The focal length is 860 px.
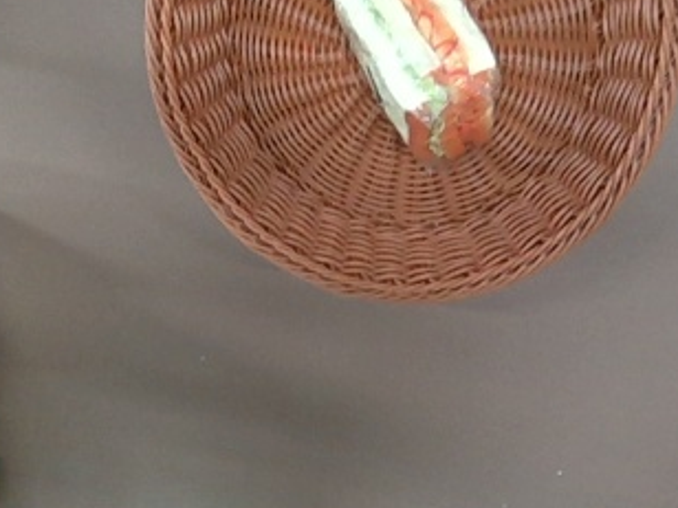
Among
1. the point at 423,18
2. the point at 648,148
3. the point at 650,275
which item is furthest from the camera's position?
the point at 650,275

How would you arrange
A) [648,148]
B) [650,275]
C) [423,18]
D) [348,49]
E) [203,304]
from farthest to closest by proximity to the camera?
[203,304]
[650,275]
[348,49]
[648,148]
[423,18]

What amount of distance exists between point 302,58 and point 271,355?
0.207 metres

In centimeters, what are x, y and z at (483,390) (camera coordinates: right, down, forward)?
(10.3, 9.8, 60.1)

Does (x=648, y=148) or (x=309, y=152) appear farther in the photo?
(x=309, y=152)

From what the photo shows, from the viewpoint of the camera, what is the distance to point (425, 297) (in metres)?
0.520

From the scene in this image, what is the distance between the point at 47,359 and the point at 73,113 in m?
0.184

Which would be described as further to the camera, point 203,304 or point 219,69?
point 203,304

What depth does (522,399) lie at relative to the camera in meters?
0.599

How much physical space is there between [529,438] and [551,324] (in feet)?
0.300

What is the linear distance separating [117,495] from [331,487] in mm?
172

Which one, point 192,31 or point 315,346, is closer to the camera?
point 192,31

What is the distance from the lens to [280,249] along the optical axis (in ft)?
1.718

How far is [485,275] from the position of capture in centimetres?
51.7

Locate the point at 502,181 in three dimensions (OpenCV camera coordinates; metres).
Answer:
(0.102, -0.044, 0.539)

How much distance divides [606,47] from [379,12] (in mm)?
149

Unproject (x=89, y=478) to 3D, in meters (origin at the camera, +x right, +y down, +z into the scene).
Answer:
(-0.197, 0.177, 0.663)

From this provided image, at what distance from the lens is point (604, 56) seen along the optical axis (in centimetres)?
51.1

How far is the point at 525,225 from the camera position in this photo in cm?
52.6

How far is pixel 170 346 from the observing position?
61.8 cm

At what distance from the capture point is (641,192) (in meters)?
0.545

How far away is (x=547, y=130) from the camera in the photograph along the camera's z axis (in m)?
0.528

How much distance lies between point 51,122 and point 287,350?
0.713ft
